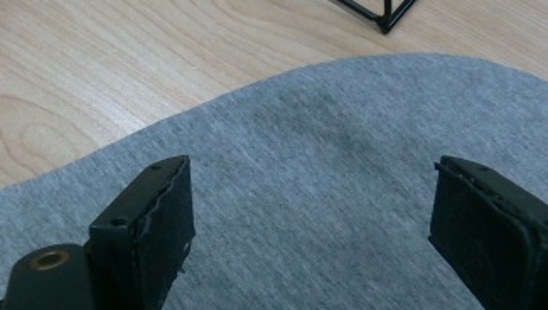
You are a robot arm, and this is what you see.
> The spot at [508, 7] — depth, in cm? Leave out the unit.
17.8
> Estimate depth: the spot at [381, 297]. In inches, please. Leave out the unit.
4.7
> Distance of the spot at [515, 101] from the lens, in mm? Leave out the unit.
149
